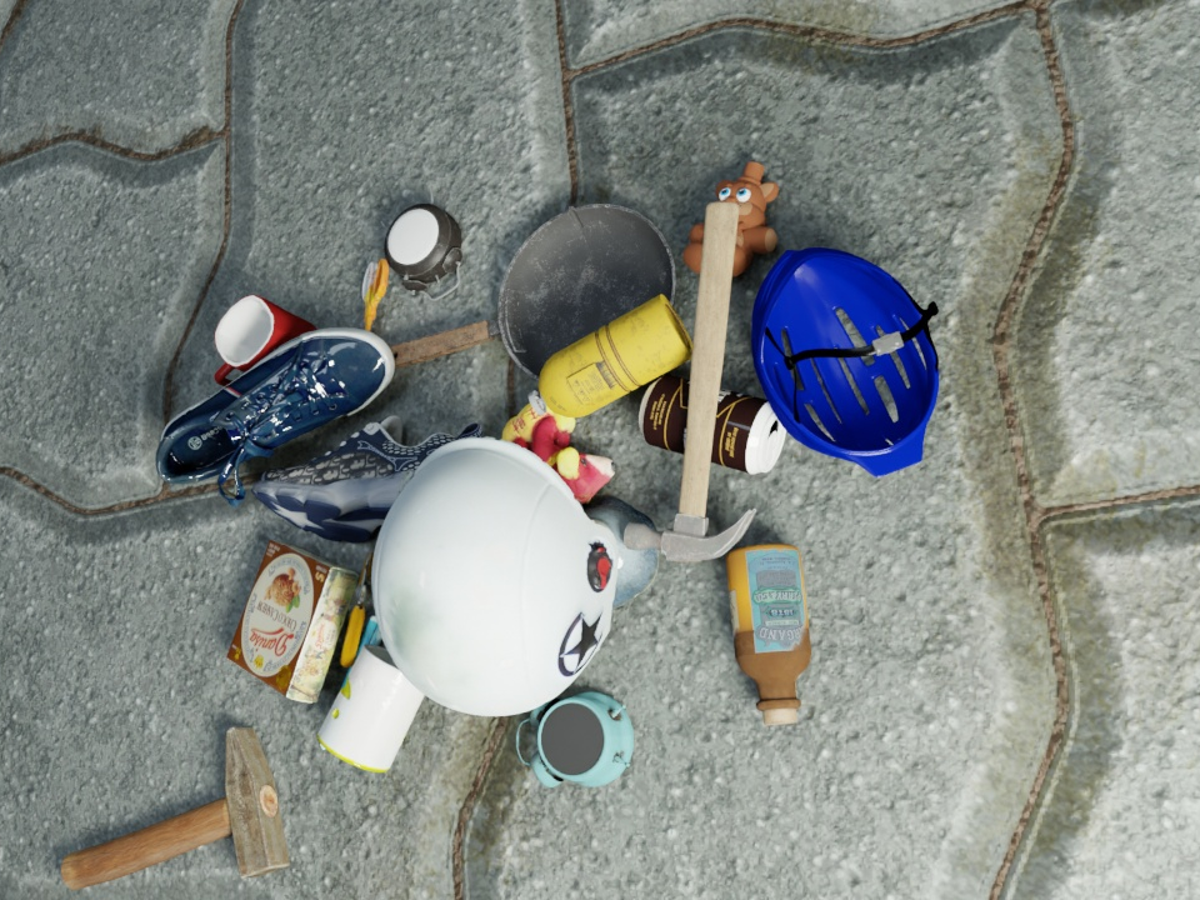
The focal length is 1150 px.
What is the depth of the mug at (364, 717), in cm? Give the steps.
Edges: (385, 649), (332, 755)
Actual size across the view ≈ 12.2 cm
Size in the image = √((385 - 332)² + (755 - 649)²) = 119 px
Depth = focal length · actual size / size in the image = 1150 · 12.2 / 119 = 117.9 cm
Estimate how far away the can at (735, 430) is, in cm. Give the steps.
Edges: (640, 402), (784, 443)
Actual size across the view ≈ 14.4 cm
Size in the image = √((784 - 640)² + (443 - 402)²) = 150 px
Depth = focal length · actual size / size in the image = 1150 · 14.4 / 150 = 110.4 cm
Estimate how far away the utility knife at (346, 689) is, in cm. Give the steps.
Edges: (377, 626), (324, 748)
Actual size across the view ≈ 14.4 cm
Size in the image = √((377 - 324)² + (748 - 626)²) = 133 px
Depth = focal length · actual size / size in the image = 1150 · 14.4 / 133 = 124.5 cm
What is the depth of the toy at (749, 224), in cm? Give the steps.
Edges: (756, 161), (693, 272)
Actual size across the view ≈ 12.8 cm
Size in the image = √((756 - 693)² + (272 - 161)²) = 128 px
Depth = focal length · actual size / size in the image = 1150 · 12.8 / 128 = 115.0 cm
